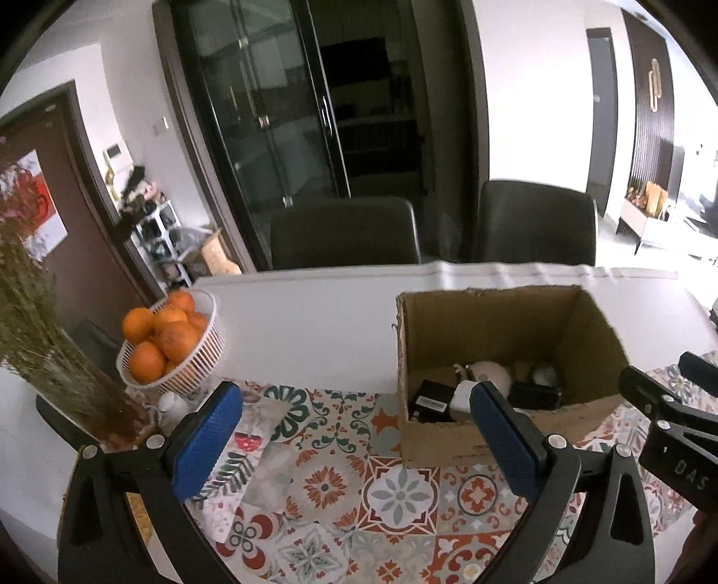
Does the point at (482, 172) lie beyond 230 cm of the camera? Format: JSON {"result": false}
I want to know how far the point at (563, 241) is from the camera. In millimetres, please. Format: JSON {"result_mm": 592}
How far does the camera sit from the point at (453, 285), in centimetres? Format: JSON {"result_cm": 50.6}
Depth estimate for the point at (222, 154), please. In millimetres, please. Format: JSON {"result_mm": 1300}
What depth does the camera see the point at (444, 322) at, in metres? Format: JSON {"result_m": 0.307}
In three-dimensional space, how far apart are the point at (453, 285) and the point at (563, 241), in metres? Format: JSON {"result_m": 0.420}
